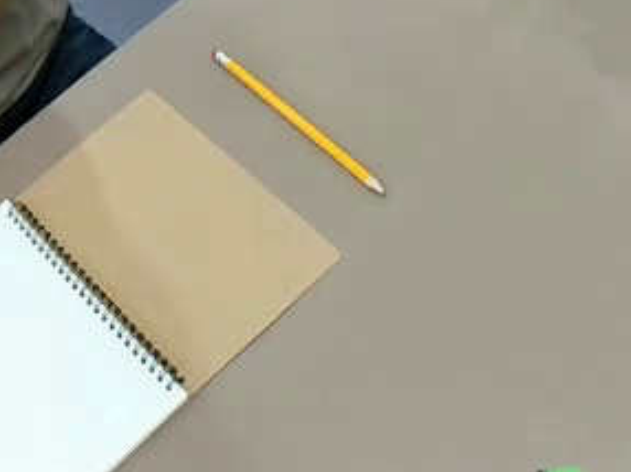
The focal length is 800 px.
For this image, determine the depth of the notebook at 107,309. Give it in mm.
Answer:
524 mm
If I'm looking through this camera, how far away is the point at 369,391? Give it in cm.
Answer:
49.1 cm
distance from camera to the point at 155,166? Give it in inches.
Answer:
22.6 in
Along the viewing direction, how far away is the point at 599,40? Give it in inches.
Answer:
23.5 in
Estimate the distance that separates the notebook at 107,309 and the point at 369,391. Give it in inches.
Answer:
7.2 in
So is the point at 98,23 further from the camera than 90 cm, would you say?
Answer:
yes
